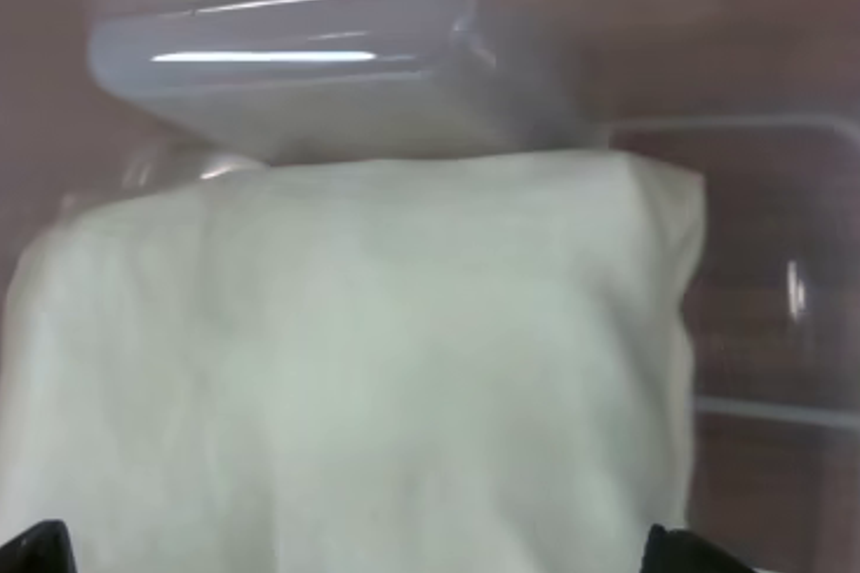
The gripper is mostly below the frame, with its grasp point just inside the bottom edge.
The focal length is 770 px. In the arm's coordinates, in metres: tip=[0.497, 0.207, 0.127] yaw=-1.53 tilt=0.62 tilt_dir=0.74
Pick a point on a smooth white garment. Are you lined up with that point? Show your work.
Smooth white garment: pixel (344, 412)
Spot straight below the gripper: (503, 469)
Error right in the image ≈ -0.035 m
Error up in the image ≈ 0.009 m
Image right, in the arm's axes = (cos(yaw), sin(yaw)) = (cos(-1.53), sin(-1.53)) = (0.041, -0.999)
Image up, in the arm's axes = (-sin(yaw), cos(yaw)) = (0.999, 0.041)
Move = error right × image right + error up × image up = -0.035 × (0.041, -0.999) + 0.009 × (0.999, 0.041) = (0.008, 0.035) m
New position = tip + move = (0.497, 0.207) + (0.008, 0.035) = (0.505, 0.242) m
Distance to move = √(0.008² + 0.035²) = 0.036 m
Lined up (within 0.02 m)? 0.036 ≥ 0.02, so no
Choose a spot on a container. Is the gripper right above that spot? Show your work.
Container: pixel (830, 29)
Spot straight below the gripper: (503, 469)
Error right in the image ≈ 0.065 m
Error up in the image ≈ 0.103 m
Image right, in the arm's axes = (cos(yaw), sin(yaw)) = (cos(-1.53), sin(-1.53)) = (0.041, -0.999)
Image up, in the arm's axes = (-sin(yaw), cos(yaw)) = (0.999, 0.041)
Move = error right × image right + error up × image up = 0.065 × (0.041, -0.999) + 0.103 × (0.999, 0.041) = (0.106, -0.061) m
New position = tip + move = (0.497, 0.207) + (0.106, -0.061) = (0.603, 0.146) m
Distance to move = √(0.106² + (-0.061)²) = 0.122 m
Lined up (within 0.02 m)? 0.122 ≥ 0.02, so no
